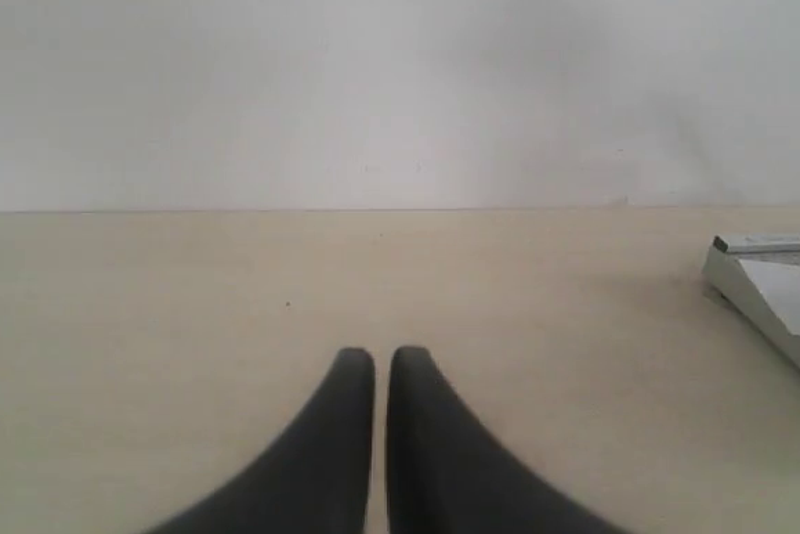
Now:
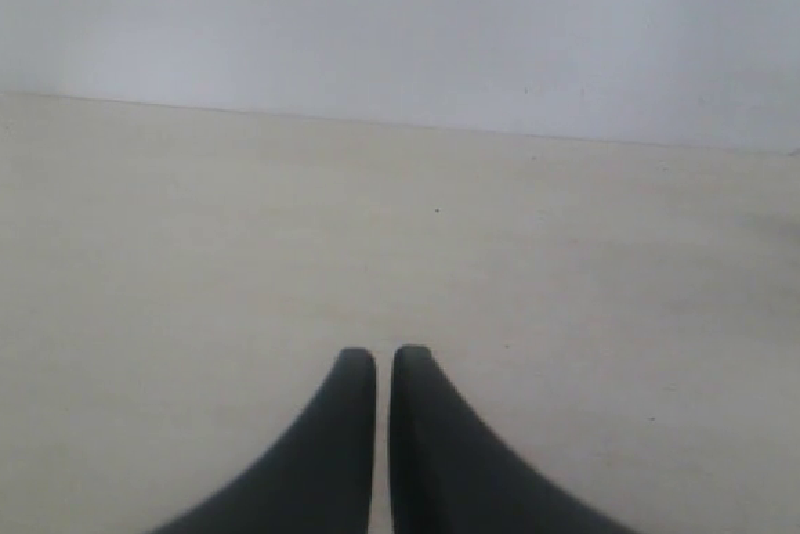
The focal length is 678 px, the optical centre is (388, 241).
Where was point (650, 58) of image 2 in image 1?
[477, 135]
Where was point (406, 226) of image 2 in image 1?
[261, 326]
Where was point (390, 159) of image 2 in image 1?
[242, 252]
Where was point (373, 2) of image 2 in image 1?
[209, 99]
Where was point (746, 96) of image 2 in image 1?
[565, 161]
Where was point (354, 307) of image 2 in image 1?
[208, 430]
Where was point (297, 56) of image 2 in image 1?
[136, 155]
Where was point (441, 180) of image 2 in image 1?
[295, 270]
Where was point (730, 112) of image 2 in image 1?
[554, 176]
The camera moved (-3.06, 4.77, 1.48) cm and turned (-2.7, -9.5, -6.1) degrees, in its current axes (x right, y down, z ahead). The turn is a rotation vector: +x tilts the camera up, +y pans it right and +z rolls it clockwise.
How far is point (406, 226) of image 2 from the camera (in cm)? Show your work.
In image 1: (261, 326)
Lens distortion: small
Without the rotation = (261, 326) rotated by (2.7, 9.5, 6.1) degrees = (369, 285)
Shift in y = 285 - 226 = 59 px
Pixels from centre = 285 - 241 = 44 px
Depth = (focal length * move down - pixels from centre * move ahead) / shift = (678 * 4.77 - 44 * 1.48) / 59 = (3234.06 - 65.12) / 59 = 3168.94 / 59 = 53.7 cm
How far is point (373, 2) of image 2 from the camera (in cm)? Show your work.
In image 1: (209, 99)
Lens distortion: small
Without the rotation = (209, 99) rotated by (2.7, 9.5, 6.1) degrees = (341, 58)
Shift in y = 58 - 2 = 56 px
Pixels from centre = 58 - 241 = -183 px
Depth = (focal length * move down - pixels from centre * move ahead) / shift = (678 * 4.77 - (-183) * 1.48) / 56 = (3234.06 - (-270.84)) / 56 = 3504.9 / 56 = 62.6 cm
